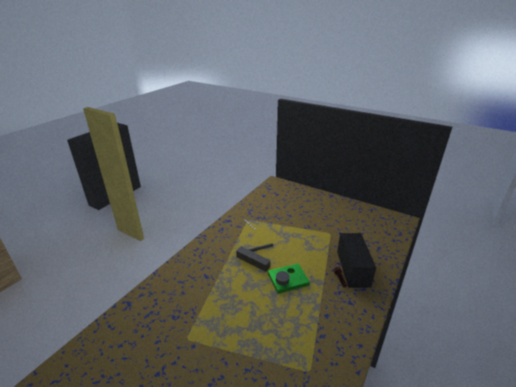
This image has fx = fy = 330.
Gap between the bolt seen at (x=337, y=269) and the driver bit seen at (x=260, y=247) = 17.7 cm
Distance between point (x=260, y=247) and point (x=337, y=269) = 21.5 cm
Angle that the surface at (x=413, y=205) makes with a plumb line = 0°
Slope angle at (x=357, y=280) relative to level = 90°
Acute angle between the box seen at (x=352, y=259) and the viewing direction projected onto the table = 0°
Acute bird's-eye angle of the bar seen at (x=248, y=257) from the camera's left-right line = 35°
